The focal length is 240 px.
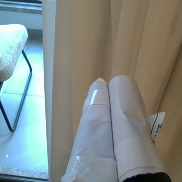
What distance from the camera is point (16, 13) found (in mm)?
2292

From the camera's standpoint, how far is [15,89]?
191.7cm

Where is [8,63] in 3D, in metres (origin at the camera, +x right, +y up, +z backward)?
(-0.476, 0.160, -1.401)

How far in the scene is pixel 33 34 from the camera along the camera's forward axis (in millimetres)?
2414

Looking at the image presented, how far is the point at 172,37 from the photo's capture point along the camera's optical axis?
1.105 feet

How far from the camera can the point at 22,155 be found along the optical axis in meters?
1.480

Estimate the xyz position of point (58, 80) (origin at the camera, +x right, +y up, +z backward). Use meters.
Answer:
(-0.071, 0.022, -0.537)

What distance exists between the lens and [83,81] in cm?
48.7

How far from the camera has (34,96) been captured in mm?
1869

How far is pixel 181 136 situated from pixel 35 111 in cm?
143.1

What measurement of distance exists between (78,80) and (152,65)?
17.1cm

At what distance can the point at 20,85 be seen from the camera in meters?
1.950

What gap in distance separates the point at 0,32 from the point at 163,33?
1.493 meters

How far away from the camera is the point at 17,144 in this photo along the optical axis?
1.534 meters

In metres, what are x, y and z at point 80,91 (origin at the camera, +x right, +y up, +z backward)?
(-0.022, -0.001, -0.504)
